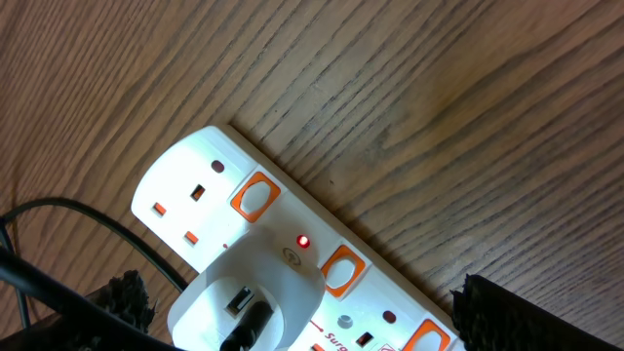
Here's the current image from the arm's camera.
Looking at this photo, what's the depth of the surface at x=104, y=133 in m? No need to be exact. Answer in a sentence. -> The surface at x=104, y=133 appears at a camera distance of 0.19 m.
Depth to the surface at x=414, y=265, please. I need it in m. No need to be exact. Answer in a sentence. -> The estimated depth of the surface at x=414, y=265 from the camera is 0.17 m.
Does the surface at x=210, y=169 sit beyond the 0.1 m mark from the camera? Answer yes or no. -> Yes.
How much distance separates the camera from the surface at x=416, y=102 in m? No need to be exact. Answer in a sentence. -> The camera sees the surface at x=416, y=102 at a depth of 0.15 m.
What distance is the surface at x=437, y=159 from the camera at in m? No need to be exact. Answer in a sentence. -> The image puts the surface at x=437, y=159 at a depth of 0.15 m.
How far apart, point to point, are the surface at x=437, y=159 and the surface at x=374, y=36 in m? No need to be exact. Answer in a sentence. -> The distance separating the surface at x=437, y=159 and the surface at x=374, y=36 is roughly 0.07 m.
Depth estimate for the surface at x=480, y=17, please. I need it in m. No need to be exact. Answer in a sentence. -> Seen from the camera, the surface at x=480, y=17 lies at a depth of 0.14 m.
